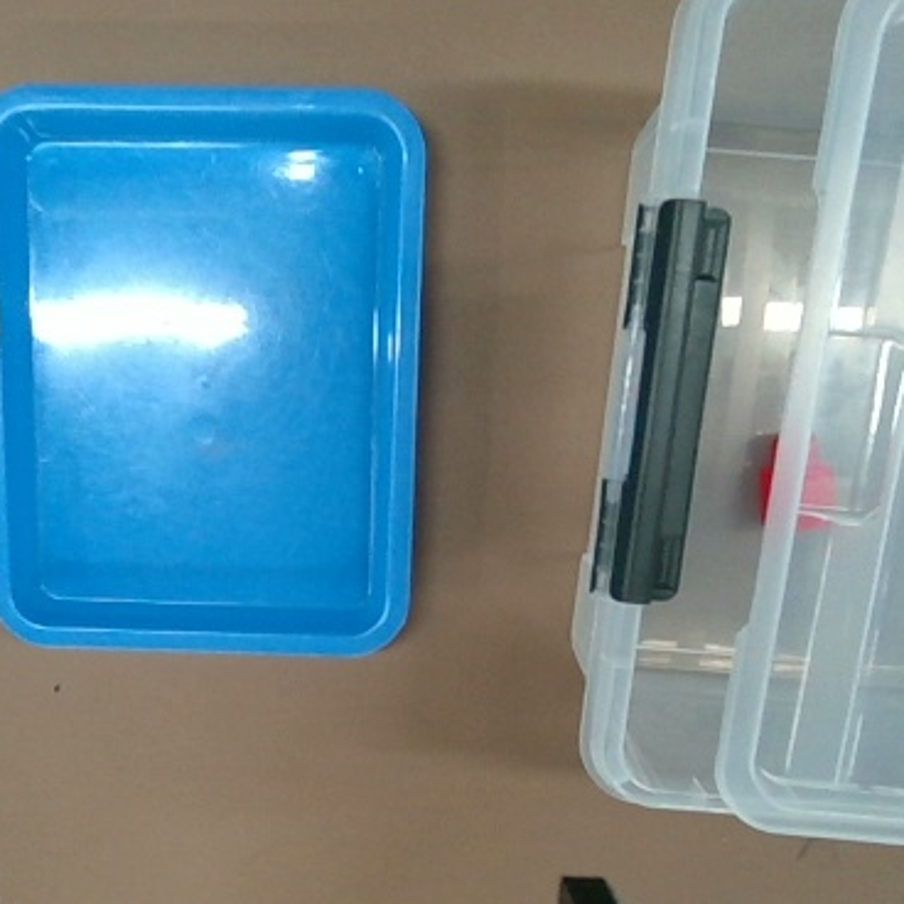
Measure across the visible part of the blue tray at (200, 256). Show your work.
True size: about 32.8 cm
Opposite edges: (187, 648), (200, 88)
Size in pixels = sqrt((200 - 187)^2 + (648 - 88)^2) = 560 px
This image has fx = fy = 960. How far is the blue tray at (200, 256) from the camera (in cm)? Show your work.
Distance from the camera = focal length * true size / size in pixels = 960 * 32.8 / 560 = 56.2 cm
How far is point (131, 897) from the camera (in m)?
0.664
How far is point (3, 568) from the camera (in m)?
0.597
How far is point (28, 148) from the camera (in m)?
0.565
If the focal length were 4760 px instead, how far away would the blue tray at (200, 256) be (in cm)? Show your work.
Distance from the camera = focal length * true size / size in pixels = 4760 * 32.8 / 560 = 278.8 cm
